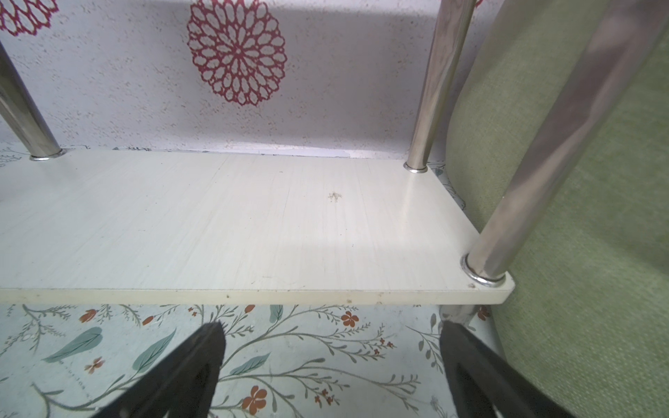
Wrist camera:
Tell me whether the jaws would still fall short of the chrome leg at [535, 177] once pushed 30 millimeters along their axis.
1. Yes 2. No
1
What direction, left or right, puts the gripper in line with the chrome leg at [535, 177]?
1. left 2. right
2
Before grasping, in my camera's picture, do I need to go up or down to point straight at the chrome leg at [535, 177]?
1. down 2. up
2
